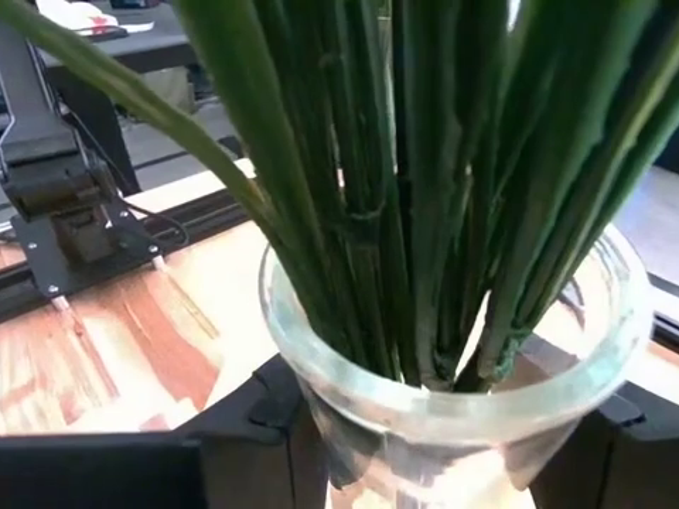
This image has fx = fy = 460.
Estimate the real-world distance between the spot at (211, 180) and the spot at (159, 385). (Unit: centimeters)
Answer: 40.2cm
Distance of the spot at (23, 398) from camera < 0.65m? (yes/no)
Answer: Yes
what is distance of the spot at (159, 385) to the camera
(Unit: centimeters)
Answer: 42.9cm
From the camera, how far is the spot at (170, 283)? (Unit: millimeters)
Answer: 549mm
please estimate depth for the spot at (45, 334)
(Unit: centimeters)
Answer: 49.8cm
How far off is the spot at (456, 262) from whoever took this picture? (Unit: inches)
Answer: 2.5in
